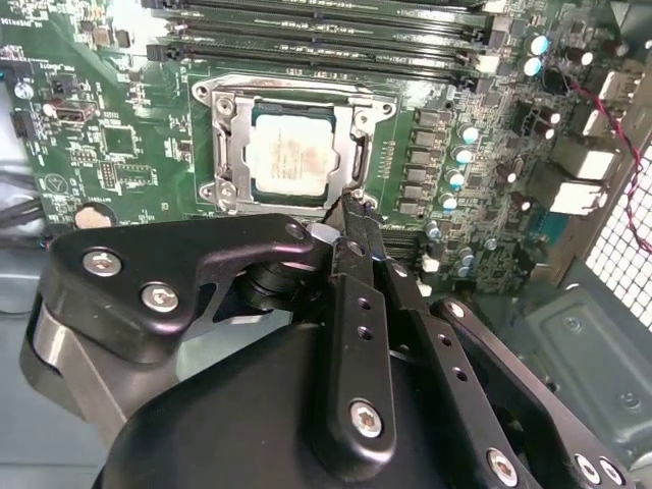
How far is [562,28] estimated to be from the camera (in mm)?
190

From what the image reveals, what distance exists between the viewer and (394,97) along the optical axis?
20.5 centimetres

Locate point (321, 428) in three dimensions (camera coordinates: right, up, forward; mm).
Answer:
(0, -28, 61)

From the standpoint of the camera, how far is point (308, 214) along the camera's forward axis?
23.9cm

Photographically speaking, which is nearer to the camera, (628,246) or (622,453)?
(622,453)

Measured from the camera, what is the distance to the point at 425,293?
0.253 metres

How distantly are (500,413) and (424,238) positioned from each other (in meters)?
0.156

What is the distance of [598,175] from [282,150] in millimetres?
160

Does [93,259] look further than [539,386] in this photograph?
No

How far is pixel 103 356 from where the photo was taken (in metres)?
0.067

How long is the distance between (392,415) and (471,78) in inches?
6.76

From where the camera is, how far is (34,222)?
256 millimetres

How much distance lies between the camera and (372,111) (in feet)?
0.675

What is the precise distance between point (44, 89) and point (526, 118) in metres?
0.243

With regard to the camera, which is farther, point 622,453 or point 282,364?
point 622,453

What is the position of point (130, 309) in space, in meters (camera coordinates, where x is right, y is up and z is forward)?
(-0.031, -0.011, 0.065)

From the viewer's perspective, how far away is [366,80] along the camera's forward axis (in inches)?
7.86

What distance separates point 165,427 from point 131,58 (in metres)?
0.191

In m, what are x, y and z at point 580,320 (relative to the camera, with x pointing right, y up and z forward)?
(0.130, -0.039, 0.203)

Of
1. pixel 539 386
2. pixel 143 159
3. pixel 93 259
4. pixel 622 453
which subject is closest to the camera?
pixel 93 259

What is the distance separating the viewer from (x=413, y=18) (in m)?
0.184

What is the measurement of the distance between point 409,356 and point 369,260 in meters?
0.035

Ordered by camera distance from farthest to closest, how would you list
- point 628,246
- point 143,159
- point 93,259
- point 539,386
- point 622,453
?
point 143,159
point 628,246
point 622,453
point 539,386
point 93,259
